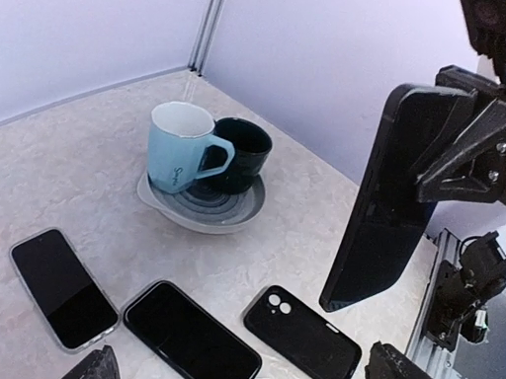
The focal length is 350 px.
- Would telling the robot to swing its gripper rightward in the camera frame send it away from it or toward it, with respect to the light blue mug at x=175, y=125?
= away from it
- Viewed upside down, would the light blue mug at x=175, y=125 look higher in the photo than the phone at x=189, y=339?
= no
